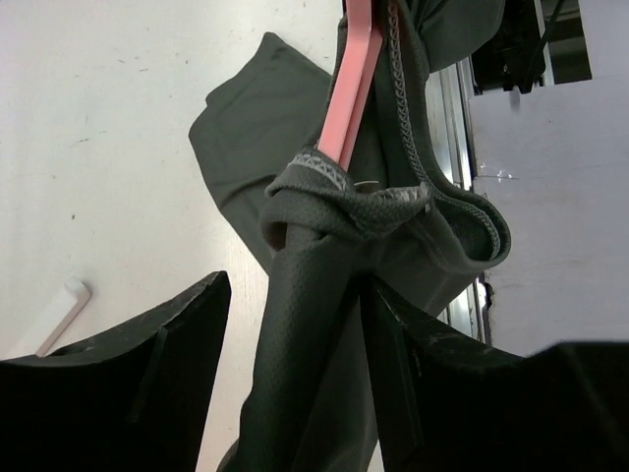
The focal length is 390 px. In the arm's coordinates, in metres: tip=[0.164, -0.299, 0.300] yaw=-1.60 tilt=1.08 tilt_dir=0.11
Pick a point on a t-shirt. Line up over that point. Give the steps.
T-shirt: pixel (314, 315)
Spot straight below the gripper: (371, 300)
Error right in the image ≈ 0.018 m (as if seen from straight overhead; perspective puts the point's pixel left of the landing spot)
Error up in the image ≈ -0.011 m
Image right, in the arm's axes = (cos(yaw), sin(yaw)) = (cos(-1.60), sin(-1.60)) = (-0.029, -1.000)
Image up, in the arm's axes = (-sin(yaw), cos(yaw)) = (1.000, -0.029)
Move = error right × image right + error up × image up = 0.018 × (-0.029, -1.000) + (-0.011) × (1.000, -0.029) = (-0.012, -0.018) m
New position = tip + move = (0.164, -0.299) + (-0.012, -0.018) = (0.152, -0.317) m
Length of the move = √((-0.012)² + (-0.018)²) = 0.022 m
Lined up to begin with (within 0.02 m)? 0.022 ≥ 0.02, so no
